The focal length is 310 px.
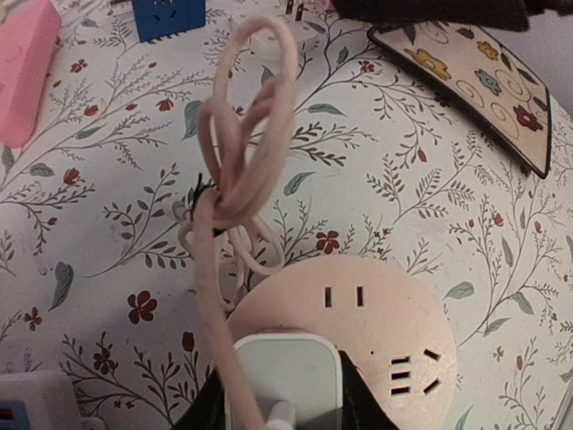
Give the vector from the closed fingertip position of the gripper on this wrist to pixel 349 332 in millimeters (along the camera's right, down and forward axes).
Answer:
(24, -6, 12)

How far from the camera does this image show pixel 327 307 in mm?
109

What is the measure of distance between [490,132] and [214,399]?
11.62 inches

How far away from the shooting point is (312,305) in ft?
0.359

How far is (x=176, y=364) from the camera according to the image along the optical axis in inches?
5.08

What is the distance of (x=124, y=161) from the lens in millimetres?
166

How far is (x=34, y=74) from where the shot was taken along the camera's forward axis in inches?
6.07

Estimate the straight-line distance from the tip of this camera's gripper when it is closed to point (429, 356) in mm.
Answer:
59

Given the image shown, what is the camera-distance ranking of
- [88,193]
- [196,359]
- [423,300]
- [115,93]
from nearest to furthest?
[423,300] → [196,359] → [88,193] → [115,93]

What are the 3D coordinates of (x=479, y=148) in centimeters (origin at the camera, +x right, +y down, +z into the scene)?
(16.8, -5.4, 22.1)

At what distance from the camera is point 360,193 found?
0.183 metres

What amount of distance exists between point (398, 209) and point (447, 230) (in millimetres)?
39

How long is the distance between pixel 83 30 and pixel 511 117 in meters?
0.426

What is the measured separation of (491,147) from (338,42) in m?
0.166

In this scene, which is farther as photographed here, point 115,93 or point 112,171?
point 115,93

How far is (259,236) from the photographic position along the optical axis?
16.2 centimetres

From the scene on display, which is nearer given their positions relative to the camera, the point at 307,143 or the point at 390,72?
the point at 307,143

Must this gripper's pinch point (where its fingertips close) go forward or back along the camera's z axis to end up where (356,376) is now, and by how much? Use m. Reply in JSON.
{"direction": "back", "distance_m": 0.020}

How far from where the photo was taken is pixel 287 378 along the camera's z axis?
7.3 cm

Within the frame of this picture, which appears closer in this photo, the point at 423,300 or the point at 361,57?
the point at 423,300

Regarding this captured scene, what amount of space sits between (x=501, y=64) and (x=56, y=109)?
0.465 meters

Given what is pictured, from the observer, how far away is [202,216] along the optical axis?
3.39 inches

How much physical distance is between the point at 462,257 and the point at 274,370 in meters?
0.158

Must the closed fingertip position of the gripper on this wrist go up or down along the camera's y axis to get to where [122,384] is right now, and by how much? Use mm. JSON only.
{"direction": "down", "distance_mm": 34}

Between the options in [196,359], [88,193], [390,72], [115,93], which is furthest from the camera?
[390,72]

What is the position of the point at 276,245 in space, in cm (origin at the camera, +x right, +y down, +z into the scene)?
(-0.4, 1.8, 16.1)

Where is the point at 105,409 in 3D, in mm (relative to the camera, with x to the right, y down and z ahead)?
(-89, 99, 112)
